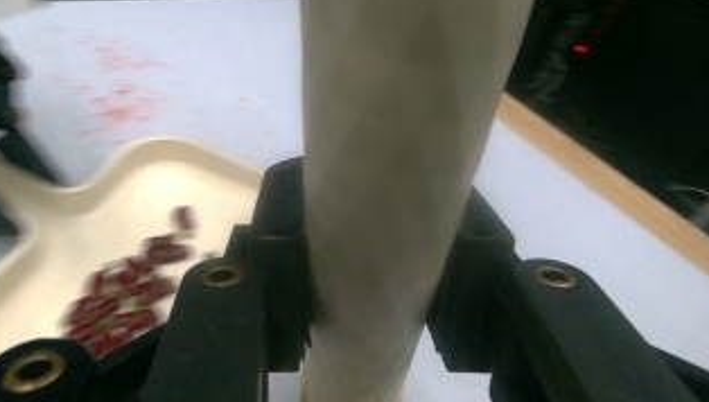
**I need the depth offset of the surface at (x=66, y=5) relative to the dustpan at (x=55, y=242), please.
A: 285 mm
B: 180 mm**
B

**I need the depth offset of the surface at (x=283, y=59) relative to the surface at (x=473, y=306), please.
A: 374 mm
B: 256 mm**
A

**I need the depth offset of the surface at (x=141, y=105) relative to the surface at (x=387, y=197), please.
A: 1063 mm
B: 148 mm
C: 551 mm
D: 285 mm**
D

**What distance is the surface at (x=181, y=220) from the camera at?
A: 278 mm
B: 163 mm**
A

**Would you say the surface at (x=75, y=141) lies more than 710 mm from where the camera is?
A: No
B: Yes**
A

